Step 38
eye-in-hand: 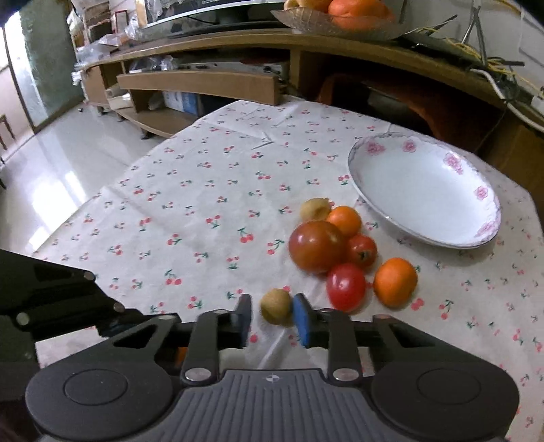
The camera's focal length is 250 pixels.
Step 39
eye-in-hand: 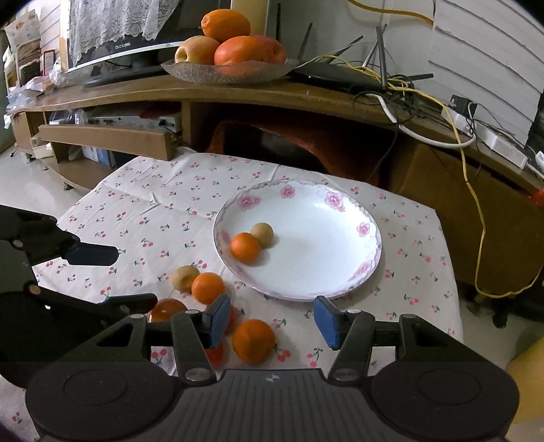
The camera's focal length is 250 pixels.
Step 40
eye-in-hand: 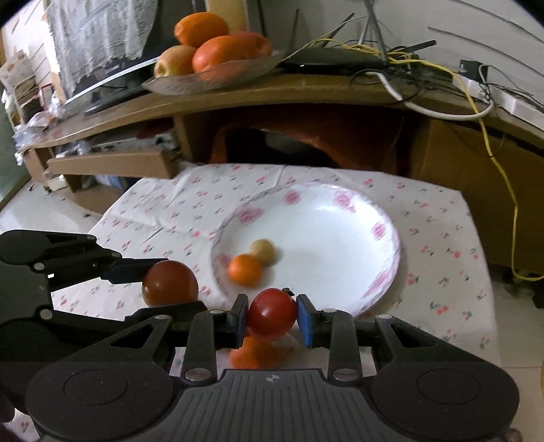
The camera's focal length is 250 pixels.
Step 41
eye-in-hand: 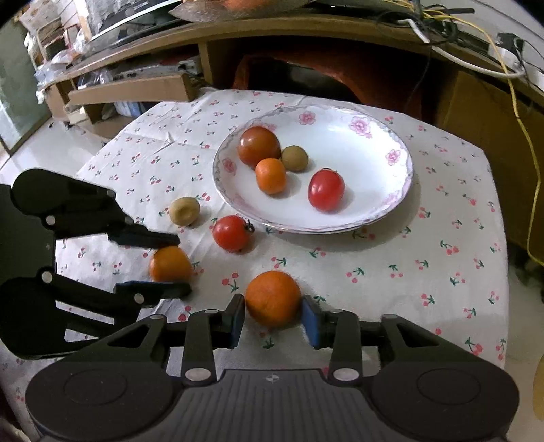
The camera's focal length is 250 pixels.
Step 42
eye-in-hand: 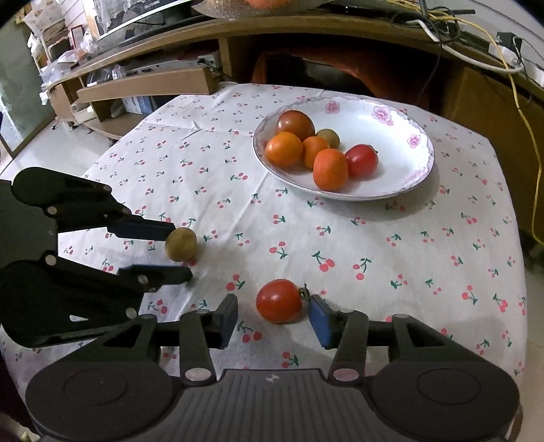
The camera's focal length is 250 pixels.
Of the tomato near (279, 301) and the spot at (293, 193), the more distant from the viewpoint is the spot at (293, 193).
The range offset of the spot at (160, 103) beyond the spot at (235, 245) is 43 centimeters.
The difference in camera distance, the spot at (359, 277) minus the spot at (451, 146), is -7 centimeters.
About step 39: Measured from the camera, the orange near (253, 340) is 18 centimeters away.
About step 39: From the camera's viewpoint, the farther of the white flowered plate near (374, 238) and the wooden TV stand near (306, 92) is the wooden TV stand.
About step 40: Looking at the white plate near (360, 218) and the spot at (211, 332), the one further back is the white plate near (360, 218).
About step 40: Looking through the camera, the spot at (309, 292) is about 23 centimeters away.
